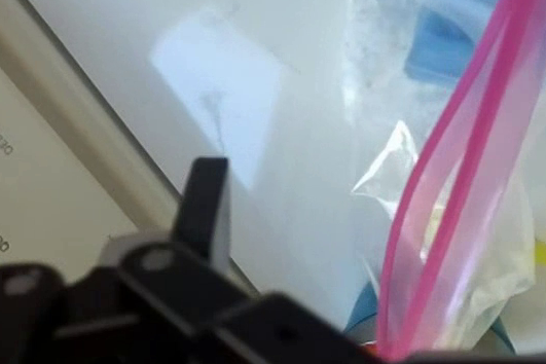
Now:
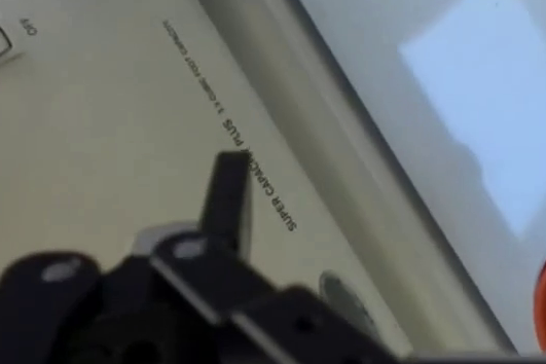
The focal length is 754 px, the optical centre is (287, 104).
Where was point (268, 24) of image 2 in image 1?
[163, 211]
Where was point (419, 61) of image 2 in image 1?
[258, 231]
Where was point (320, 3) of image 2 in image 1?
hidden
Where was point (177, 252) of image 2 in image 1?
on the gripper
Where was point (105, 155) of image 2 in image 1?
hidden
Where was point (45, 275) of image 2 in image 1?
on the gripper
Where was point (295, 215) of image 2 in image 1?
hidden
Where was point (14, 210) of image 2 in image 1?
out of view
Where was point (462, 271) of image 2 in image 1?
hidden
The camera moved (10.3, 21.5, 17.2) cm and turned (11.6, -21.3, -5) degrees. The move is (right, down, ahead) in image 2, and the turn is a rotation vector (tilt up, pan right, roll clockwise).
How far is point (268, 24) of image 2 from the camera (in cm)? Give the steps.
In image 1: (163, 211)
Lens distortion: small
With the camera's turn undone = (163, 211) rotated by (-11.6, 21.3, 5) degrees = (432, 377)
Disparity in y = 377 - 24 = 353 px
Pixels from centre = 377 - 104 = 273 px
Depth = (focal length × move down - pixels from centre × move ahead) / disparity = (754 × 21.5 - 273 × 17.2) / 353 = (16211 - 4695.6) / 353 = 11515.4 / 353 = 32.6 cm
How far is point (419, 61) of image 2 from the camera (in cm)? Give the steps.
In image 1: (258, 231)
Lens distortion: small
With the camera's turn undone = (258, 231) rotated by (-11.6, 21.3, 5) degrees = (536, 420)
Disparity in y = 420 - 61 = 359 px
Pixels from centre = 420 - 104 = 316 px
Depth = (focal length × move down - pixels from centre × move ahead) / disparity = (754 × 21.5 - 316 × 17.2) / 359 = (16211 - 5435.2) / 359 = 10775.8 / 359 = 30.0 cm
